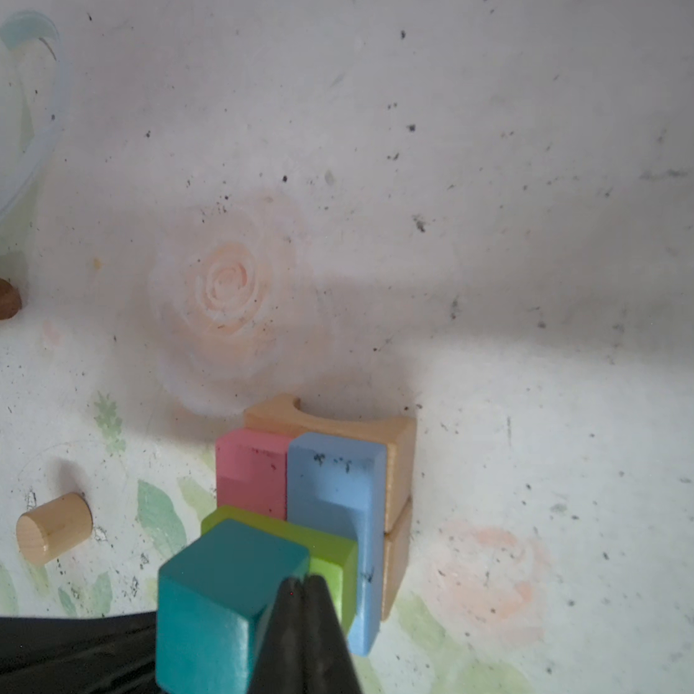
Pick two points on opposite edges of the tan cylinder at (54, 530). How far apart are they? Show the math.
Real span ≈ 2.8 cm
Opposite edges: (42, 505), (65, 551)
Span in the image = √((65 − 42)² + (551 − 505)²) = 51 px
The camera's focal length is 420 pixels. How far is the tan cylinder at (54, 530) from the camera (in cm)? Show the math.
Distance = focal length × real span / span in the image = 420 × 2.8 / 51 = 23.1 cm
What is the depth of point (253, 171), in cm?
17.6
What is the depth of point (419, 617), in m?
0.17
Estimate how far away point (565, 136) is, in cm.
12.6
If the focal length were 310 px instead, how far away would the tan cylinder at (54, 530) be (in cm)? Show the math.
Distance = focal length × real span / span in the image = 310 × 2.8 / 51 = 17.0 cm
